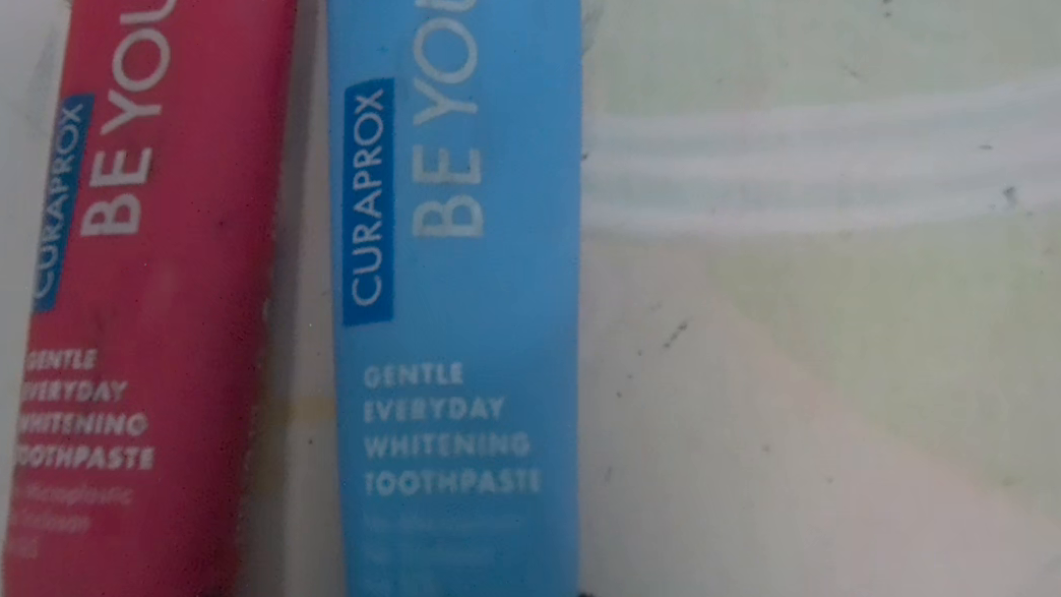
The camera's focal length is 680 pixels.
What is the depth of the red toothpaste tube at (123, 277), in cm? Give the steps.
True span ≈ 3.4 cm
Edge pixels: (35, 267), (270, 294)
Apparent span = √((270 - 35)² + (294 - 267)²) = 237 px
Distance from the camera = focal length × true span / apparent span = 680 × 3.4 / 237 = 9.8 cm
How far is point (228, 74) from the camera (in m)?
0.106
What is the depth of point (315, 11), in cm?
11.6
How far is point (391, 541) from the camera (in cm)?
8.3
